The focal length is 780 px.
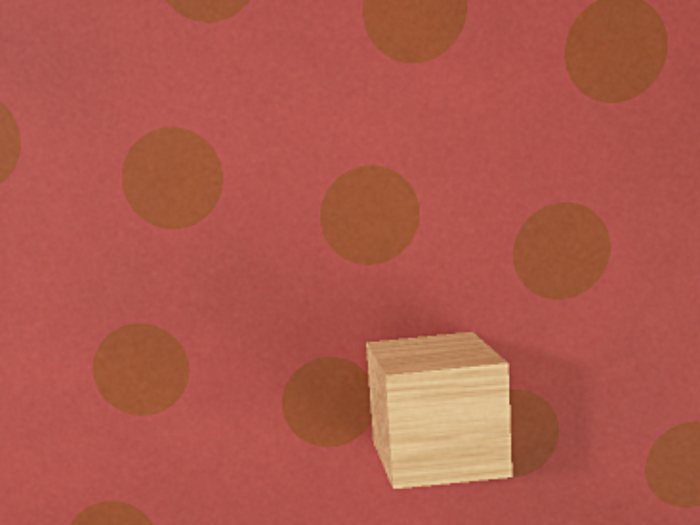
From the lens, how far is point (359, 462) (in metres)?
0.21

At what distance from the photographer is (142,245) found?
0.635 feet

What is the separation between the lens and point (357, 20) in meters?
0.19

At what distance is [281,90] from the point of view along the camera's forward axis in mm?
192

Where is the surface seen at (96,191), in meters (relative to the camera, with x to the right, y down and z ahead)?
(-0.064, -0.018, 0.190)

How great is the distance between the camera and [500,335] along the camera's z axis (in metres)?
0.21

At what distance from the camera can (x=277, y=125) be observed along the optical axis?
0.634 feet

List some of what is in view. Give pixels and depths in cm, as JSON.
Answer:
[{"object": "block", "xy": [439, 409], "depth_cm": 18.1}]

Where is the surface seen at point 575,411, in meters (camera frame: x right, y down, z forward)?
(0.060, 0.040, 0.217)

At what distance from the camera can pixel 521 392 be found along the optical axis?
0.702 feet

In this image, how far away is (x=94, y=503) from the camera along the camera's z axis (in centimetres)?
20.3
